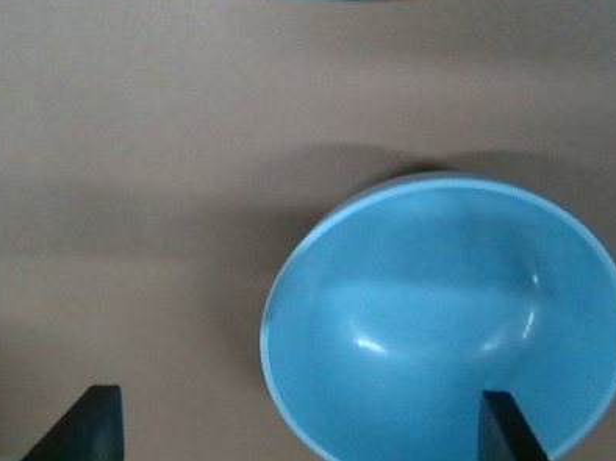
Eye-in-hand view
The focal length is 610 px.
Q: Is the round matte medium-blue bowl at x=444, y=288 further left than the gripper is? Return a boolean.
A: false
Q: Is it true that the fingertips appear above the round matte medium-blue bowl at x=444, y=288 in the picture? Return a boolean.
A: false
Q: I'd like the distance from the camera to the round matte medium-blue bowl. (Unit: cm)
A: 27.0 cm
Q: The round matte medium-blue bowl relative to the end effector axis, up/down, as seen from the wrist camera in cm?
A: up by 1.1 cm
